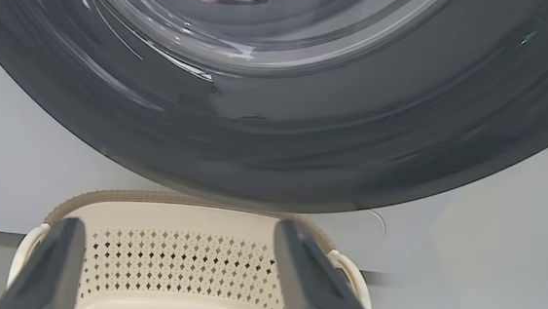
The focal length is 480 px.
- pixel <392, 296> camera depth: 22.9 in
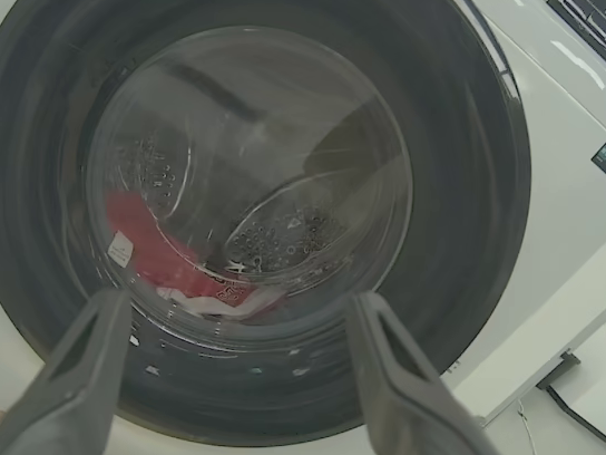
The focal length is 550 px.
- the door located at <26, 158> camera depth: 15.2 in
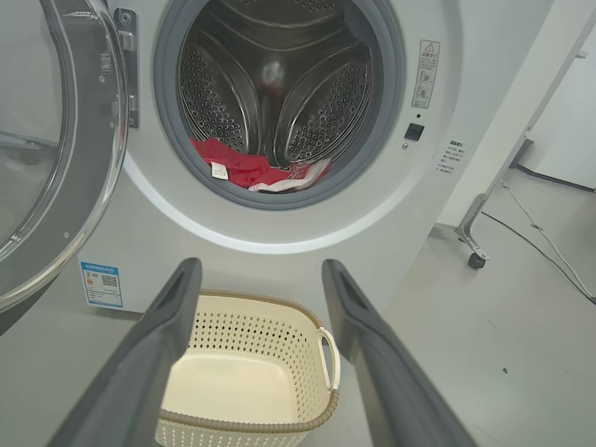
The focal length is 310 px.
- pixel <171, 35> camera depth: 12.3 in
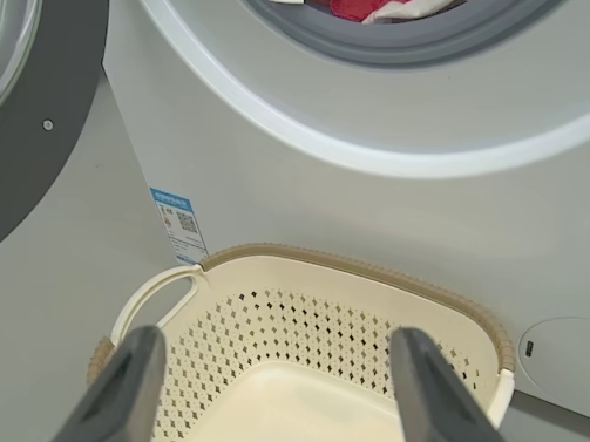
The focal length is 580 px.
- the grey gasket located at <431, 52> camera depth: 14.4 in
